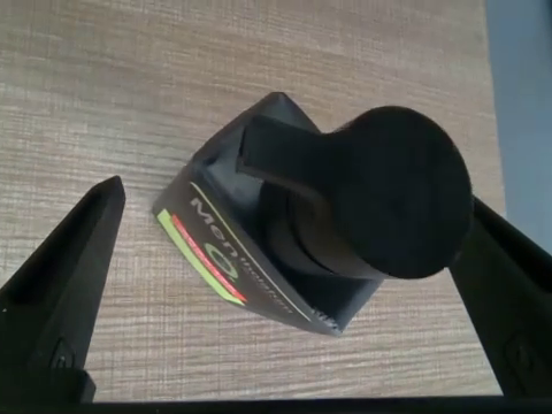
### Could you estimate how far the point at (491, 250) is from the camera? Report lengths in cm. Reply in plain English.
The point at (491, 250) lies at roughly 9.2cm from the camera.

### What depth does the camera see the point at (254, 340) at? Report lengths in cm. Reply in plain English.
The range from the camera to the point at (254, 340) is 19.2cm.

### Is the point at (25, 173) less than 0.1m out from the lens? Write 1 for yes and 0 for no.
0

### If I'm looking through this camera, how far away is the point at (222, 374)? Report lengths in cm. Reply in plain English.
In camera coordinates, the point at (222, 374) has a depth of 18.2cm.

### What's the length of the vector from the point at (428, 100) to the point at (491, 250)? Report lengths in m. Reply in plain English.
The 3D distance between the point at (428, 100) and the point at (491, 250) comes to 0.204m.

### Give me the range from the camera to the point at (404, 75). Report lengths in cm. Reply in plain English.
From where the picture was taken, the point at (404, 75) is about 26.3cm away.

